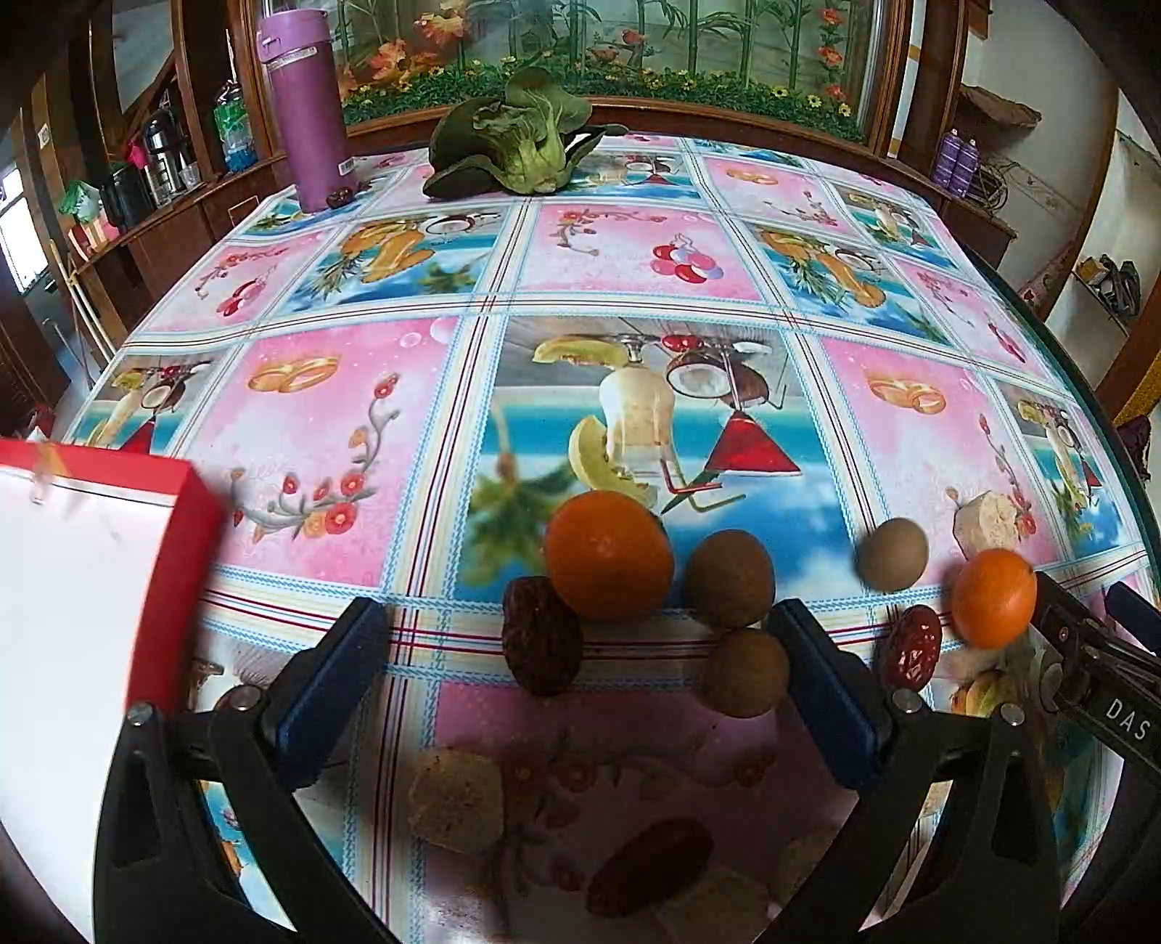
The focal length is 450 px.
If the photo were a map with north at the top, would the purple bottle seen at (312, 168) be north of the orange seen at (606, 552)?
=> yes
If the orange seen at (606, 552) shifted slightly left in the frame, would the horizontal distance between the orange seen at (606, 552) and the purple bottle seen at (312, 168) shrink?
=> yes
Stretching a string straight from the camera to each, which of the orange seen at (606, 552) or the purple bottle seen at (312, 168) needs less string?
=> the orange
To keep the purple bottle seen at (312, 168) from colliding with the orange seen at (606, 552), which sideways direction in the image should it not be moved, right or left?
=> right
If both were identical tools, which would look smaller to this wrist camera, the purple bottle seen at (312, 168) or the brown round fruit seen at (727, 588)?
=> the purple bottle
